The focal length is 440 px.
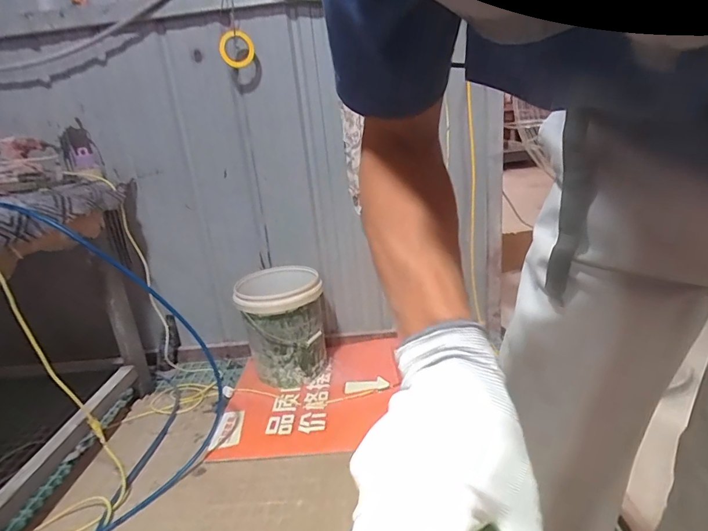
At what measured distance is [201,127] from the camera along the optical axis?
165.4cm

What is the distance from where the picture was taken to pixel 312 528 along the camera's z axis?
105.9 cm

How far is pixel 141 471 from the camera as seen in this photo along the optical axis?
51.28 inches

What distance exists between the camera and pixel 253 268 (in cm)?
182.4

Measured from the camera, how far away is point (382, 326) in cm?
193.4

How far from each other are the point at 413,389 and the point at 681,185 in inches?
13.86

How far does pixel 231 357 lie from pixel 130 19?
131.6 centimetres

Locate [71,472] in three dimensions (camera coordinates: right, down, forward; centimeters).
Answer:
(-89.6, 65.7, 138.2)

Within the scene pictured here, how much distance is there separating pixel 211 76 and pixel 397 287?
4.857 feet

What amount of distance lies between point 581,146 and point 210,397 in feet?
5.047

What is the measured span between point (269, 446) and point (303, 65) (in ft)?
4.155

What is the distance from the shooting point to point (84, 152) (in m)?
1.607

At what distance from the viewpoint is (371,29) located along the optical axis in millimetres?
278

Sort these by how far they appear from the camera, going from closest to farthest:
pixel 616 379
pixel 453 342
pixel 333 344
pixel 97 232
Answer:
1. pixel 453 342
2. pixel 616 379
3. pixel 97 232
4. pixel 333 344

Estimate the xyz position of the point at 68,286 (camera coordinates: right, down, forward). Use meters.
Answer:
(-1.045, 0.075, 1.595)

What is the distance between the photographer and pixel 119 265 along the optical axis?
5.067ft

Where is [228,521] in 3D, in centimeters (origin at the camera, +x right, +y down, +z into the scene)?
(-32.0, 65.3, 111.2)

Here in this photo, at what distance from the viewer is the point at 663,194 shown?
1.414 ft

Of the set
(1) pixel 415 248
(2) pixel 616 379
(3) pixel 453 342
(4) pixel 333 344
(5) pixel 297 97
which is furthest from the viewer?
(4) pixel 333 344

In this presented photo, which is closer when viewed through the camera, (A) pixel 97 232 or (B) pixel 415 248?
(B) pixel 415 248

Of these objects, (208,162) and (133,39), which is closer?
(133,39)

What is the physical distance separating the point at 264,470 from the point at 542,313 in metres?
1.013

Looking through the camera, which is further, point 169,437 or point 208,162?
point 208,162
